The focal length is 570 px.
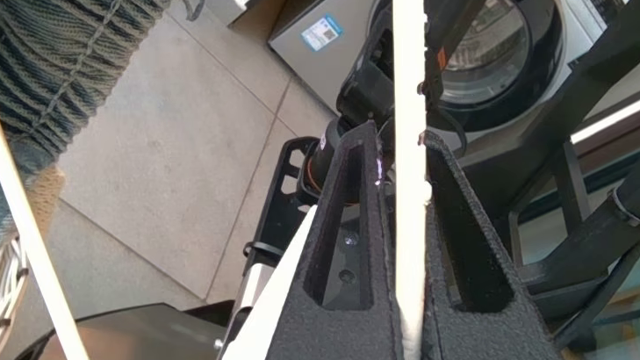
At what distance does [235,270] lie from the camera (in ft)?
3.84

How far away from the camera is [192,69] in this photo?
134.7 cm

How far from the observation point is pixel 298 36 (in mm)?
1530

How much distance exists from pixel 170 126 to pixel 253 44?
1.557 feet

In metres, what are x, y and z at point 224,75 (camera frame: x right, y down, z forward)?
(-0.236, -0.259, 1.423)

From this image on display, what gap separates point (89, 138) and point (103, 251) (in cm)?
22.0

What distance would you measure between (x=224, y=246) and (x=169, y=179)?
173 mm

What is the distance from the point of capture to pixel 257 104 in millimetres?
1480

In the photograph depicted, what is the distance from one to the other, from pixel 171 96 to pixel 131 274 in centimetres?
43.4

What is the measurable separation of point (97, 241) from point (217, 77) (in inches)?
22.67

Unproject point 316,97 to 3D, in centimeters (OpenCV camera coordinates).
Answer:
(-0.9, -25.1, 172.4)

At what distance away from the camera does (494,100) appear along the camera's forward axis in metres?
1.39

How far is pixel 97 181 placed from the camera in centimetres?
101.7

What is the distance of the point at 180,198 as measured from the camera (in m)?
1.15

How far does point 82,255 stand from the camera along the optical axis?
3.065 ft

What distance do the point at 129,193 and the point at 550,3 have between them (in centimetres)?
100.5

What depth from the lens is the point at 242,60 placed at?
1.51m

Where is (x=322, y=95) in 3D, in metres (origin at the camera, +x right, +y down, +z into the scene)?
(0.009, -0.243, 1.635)
